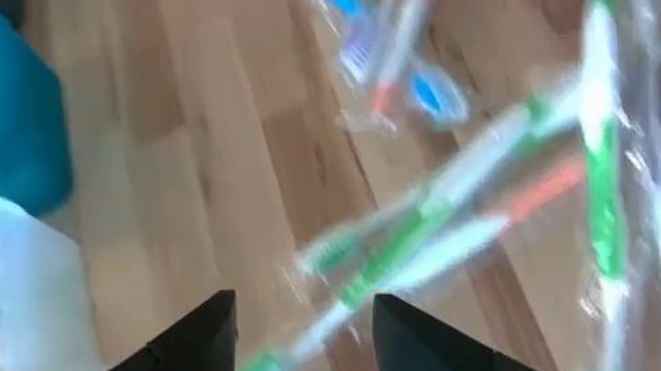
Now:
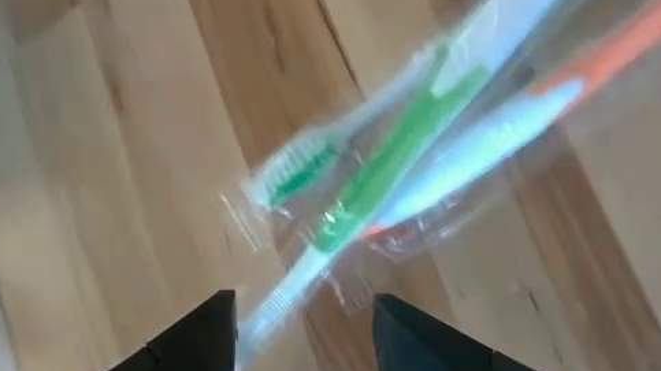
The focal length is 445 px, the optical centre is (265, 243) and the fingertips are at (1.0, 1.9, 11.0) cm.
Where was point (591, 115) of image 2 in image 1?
[517, 236]
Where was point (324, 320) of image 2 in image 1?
[344, 357]
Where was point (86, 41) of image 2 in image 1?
[188, 151]
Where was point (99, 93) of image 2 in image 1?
[192, 187]
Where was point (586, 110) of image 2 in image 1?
[513, 232]
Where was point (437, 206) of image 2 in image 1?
[422, 282]
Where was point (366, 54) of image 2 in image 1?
[380, 181]
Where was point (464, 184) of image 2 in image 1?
[439, 269]
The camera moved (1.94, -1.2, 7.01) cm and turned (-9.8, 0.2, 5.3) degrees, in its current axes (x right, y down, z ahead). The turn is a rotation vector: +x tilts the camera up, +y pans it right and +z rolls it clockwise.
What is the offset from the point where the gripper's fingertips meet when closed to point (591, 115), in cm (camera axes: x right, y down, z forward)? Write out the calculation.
In image 1: (517, 236)
Lens distortion: small
Corrected for the turn = (517, 236) rotated by (9.8, -0.2, -5.3) degrees = (515, 135)
Parallax in x = 515 − 591 = -76 px
Pixels from centre = 515 − 265 = 250 px
Depth = (focal length × move right − pixels from centre × move ahead) / parallax = (445 × 1.94 − 250 × 7.01) / (-76) = (863.3 − 1752.5) / (-76) = -889.2 / (-76) = 11.7 cm
Right of the camera = (x − centre x) × depth / focal length = (591 − 265) × 11.7 / 445 = 8.6 cm
Down from the camera = (y − centre y) × depth / focal length = (115 − 243) × 11.7 / 445 = -3.4 cm
From the fingertips = (right, down, depth) − fingertips = (8.6, -3.4, 11.7) − (1.0, 1.9, 11.0) = (7.6, -5.3, 0.7) cm
Between the fingers? no
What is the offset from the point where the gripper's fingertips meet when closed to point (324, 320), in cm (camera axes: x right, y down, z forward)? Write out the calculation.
In image 1: (344, 357)
Lens distortion: small
Corrected for the turn = (344, 357) rotated by (9.8, -0.2, -5.3) degrees = (347, 271)
Parallax in y = 271 − 320 = -49 px
Pixels from centre = 271 − 243 = 28 px
Depth = (focal length × move down − pixels from centre × move ahead) / parallax = (445 × (-1.2) − 28 × 7.01) / (-49) = (-534 − 196.28) / (-49) = -730.28 / (-49) = 14.9 cm
Right of the camera = (x − centre x) × depth / focal length = (324 − 265) × 14.9 / 445 = 2.0 cm
Down from the camera = (y − centre y) × depth / focal length = (320 − 243) × 14.9 / 445 = 2.6 cm
From the fingertips = (right, down, depth) − fingertips = (2.0, 2.6, 14.9) − (1.0, 1.9, 11.0) = (1.0, 0.7, 3.9) cm
Between the fingers? no
